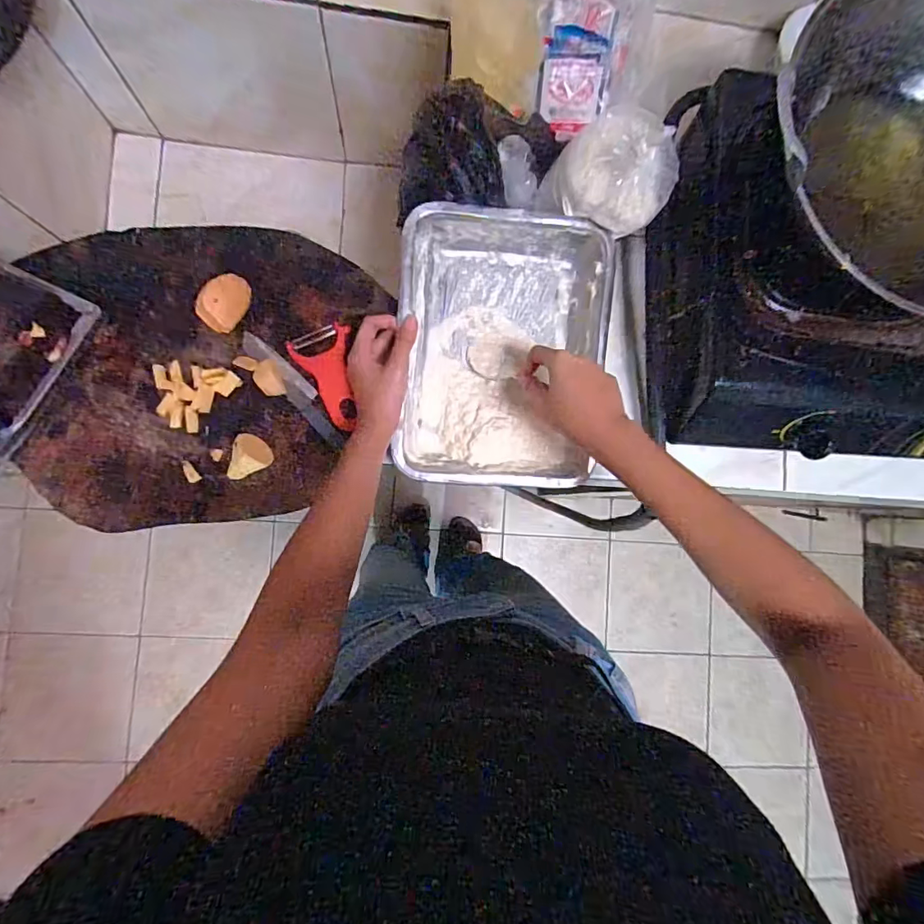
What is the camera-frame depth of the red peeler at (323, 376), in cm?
53.4
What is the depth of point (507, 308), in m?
0.50
